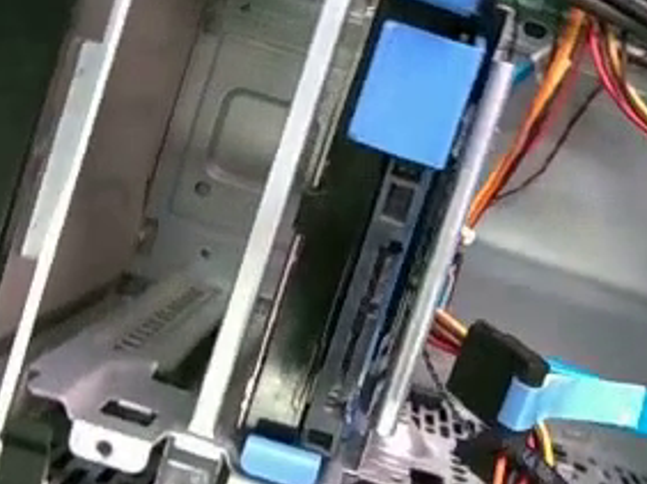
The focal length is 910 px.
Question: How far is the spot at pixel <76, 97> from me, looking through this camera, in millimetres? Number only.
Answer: 181

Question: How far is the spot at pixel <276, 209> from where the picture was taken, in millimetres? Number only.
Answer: 194

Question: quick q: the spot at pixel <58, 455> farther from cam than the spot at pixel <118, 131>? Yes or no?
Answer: No

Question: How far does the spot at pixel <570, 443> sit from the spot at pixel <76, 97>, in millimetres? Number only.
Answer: 241

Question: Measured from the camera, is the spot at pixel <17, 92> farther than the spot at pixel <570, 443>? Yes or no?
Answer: No

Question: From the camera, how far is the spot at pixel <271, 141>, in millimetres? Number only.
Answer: 344

